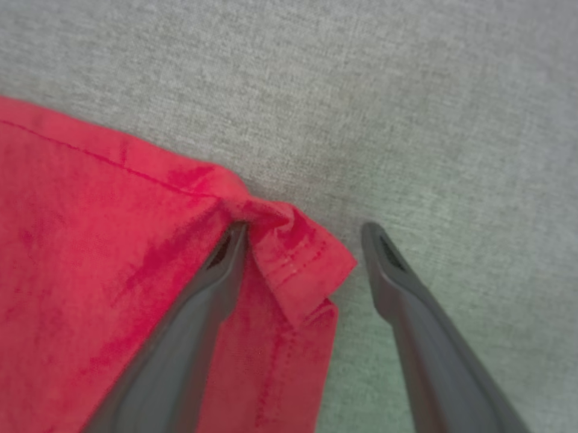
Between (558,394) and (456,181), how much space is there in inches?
4.04

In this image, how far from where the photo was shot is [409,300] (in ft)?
0.238

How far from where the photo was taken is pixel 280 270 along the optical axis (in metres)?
0.090

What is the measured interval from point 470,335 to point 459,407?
63mm

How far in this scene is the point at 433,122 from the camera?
96 millimetres

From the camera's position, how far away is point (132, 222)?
9.1 cm

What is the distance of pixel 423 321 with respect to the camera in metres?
0.068

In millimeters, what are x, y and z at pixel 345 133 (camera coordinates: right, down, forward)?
(18, -27, 94)

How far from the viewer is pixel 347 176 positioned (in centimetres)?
9.5

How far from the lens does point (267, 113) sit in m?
0.092

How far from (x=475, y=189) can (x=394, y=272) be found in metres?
0.048

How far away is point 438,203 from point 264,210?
59 mm

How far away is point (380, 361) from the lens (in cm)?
10.4

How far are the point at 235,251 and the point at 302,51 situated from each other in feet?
0.214

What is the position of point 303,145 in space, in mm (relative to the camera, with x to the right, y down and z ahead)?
(4, -23, 93)

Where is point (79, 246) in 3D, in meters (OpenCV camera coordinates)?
(-0.064, 0.009, 0.091)

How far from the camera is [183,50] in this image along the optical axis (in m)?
0.089

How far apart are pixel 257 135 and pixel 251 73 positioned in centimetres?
1.9
